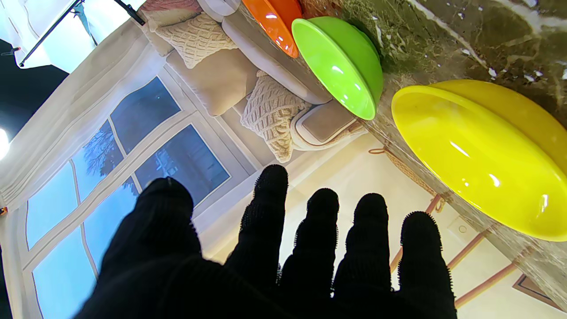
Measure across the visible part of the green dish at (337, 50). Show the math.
Actual size ≈ 11.3 cm
Edges: (310, 19), (379, 100)
Size in the image = sqrt((379 - 310)^2 + (100 - 19)^2) = 106 px
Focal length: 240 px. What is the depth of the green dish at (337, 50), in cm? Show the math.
Distance = focal length * actual size / size in the image = 240 * 11.3 / 106 = 25.6 cm
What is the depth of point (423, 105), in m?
0.20
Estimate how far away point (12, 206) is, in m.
0.81
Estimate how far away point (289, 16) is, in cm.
33.5
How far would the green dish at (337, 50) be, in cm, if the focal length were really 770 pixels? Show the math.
Distance = focal length * actual size / size in the image = 770 * 11.3 / 106 = 82.1 cm
